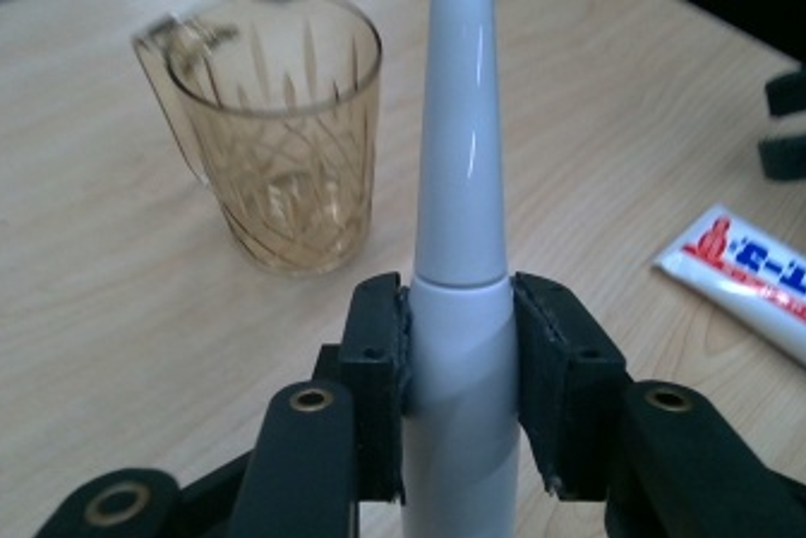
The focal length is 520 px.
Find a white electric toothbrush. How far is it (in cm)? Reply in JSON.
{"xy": [461, 428], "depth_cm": 9.2}
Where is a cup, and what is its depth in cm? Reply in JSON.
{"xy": [260, 66], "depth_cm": 23.1}
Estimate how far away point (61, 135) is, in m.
0.293
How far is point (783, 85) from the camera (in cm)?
29.0
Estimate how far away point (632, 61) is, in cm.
37.0
